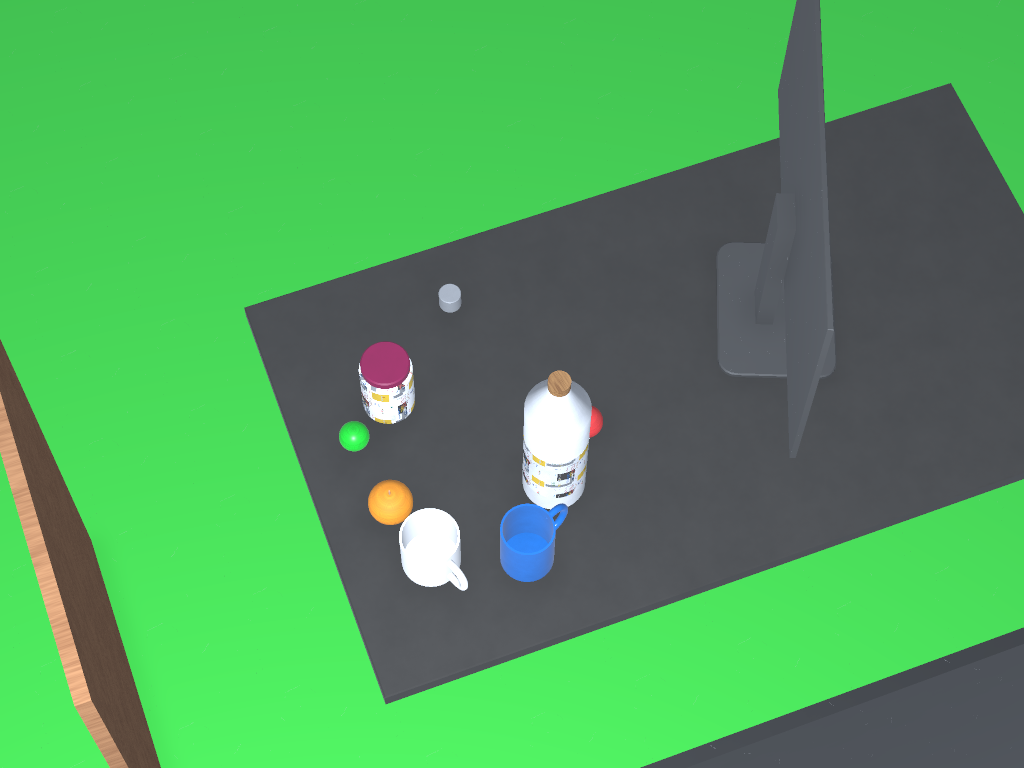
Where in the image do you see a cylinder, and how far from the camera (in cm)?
[449,298], 305.8 cm

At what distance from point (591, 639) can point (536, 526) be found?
2.210 ft

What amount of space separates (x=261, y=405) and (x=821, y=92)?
1399 mm

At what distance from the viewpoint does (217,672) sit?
3494 mm

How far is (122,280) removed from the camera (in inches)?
150.51

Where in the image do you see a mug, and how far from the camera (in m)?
(529, 540), 2.919 m

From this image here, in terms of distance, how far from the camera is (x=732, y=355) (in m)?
3.042

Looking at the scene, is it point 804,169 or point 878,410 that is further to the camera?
point 878,410

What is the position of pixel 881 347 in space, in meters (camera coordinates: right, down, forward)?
(0.533, -0.053, 3.060)

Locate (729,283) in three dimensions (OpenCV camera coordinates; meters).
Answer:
(0.317, -0.147, 3.094)

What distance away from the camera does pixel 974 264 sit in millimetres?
3123

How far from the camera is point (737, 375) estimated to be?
9.944ft

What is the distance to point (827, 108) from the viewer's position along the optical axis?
3997mm

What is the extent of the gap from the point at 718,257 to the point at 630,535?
459 millimetres

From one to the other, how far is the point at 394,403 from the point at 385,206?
3.349ft

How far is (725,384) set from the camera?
303.2 centimetres

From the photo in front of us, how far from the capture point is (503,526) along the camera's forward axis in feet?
9.325

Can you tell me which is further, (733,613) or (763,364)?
(733,613)

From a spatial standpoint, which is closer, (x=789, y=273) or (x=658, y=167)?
(x=789, y=273)
